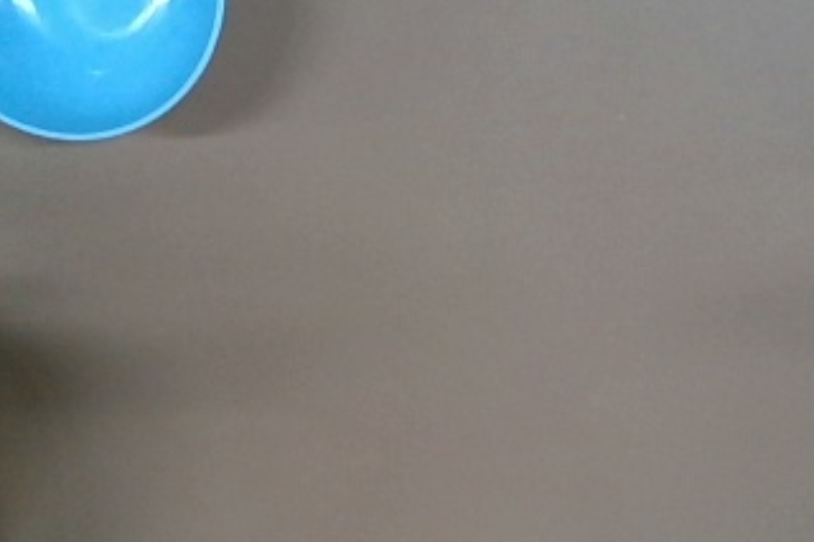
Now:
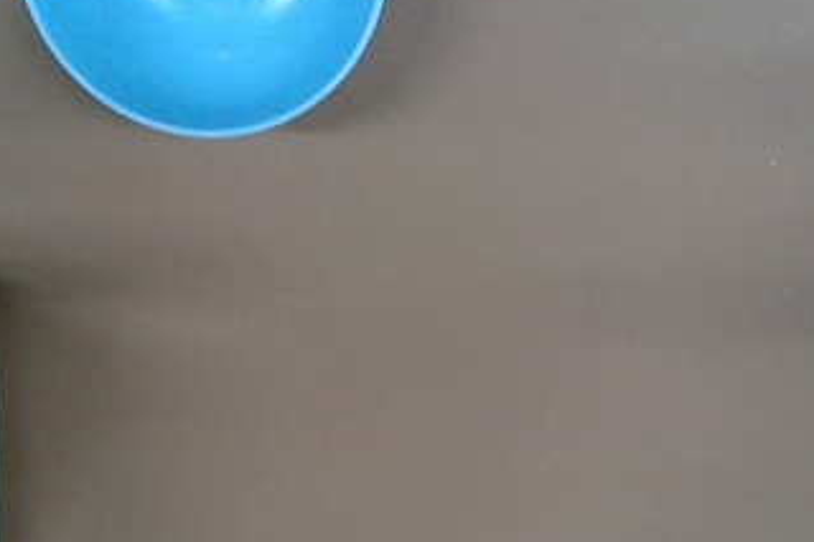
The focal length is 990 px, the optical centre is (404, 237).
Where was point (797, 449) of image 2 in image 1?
[693, 385]
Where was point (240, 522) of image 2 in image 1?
[185, 504]
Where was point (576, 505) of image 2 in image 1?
[493, 459]
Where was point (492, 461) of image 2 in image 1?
[407, 424]
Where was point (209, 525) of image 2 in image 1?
[157, 509]
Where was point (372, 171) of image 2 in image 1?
[258, 164]
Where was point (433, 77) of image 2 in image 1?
[299, 74]
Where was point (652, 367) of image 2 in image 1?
[542, 320]
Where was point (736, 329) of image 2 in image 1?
[614, 276]
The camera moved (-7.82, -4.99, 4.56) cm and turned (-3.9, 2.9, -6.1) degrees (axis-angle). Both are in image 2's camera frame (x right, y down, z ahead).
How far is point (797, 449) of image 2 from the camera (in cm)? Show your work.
In image 1: (693, 385)
Lens distortion: small
With the camera's turn undone = (693, 385) rotated by (3.9, -2.9, 6.1) degrees = (624, 342)
Disparity in x = 624 − 797 = -173 px
Pixels from centre = 624 − 404 = 220 px
Depth = (focal length × move right − pixels from centre × move ahead) / disparity = (990 × (-7.82) − 220 × 4.56) / (-173) = (-7741.8 − 1003.2) / (-173) = -8745 / (-173) = 50.5 cm
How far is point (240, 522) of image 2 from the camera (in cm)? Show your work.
In image 1: (185, 504)
Lens distortion: small
With the camera's turn undone = (185, 504) rotated by (3.9, -2.9, 6.1) degrees = (112, 409)
Disparity in x = 112 − 240 = -128 px
Pixels from centre = 112 − 404 = -292 px
Depth = (focal length × move right − pixels from centre × move ahead) / disparity = (990 × (-7.82) − (-292) × 4.56) / (-128) = (-7741.8 − (-1331.52)) / (-128) = -6410.28 / (-128) = 50.1 cm
